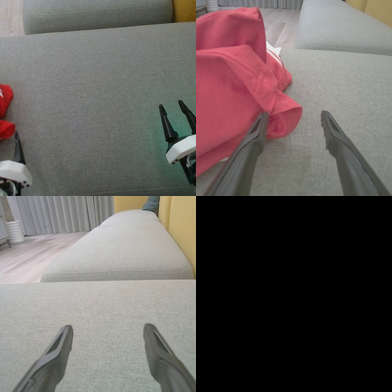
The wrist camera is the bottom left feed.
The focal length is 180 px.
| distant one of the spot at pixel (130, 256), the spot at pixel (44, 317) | spot at pixel (130, 256) |
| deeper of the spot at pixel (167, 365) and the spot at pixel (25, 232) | spot at pixel (25, 232) |
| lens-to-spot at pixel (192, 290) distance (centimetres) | 32.3 |
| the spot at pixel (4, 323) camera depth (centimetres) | 29.4 |
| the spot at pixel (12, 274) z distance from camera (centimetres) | 181.0 |
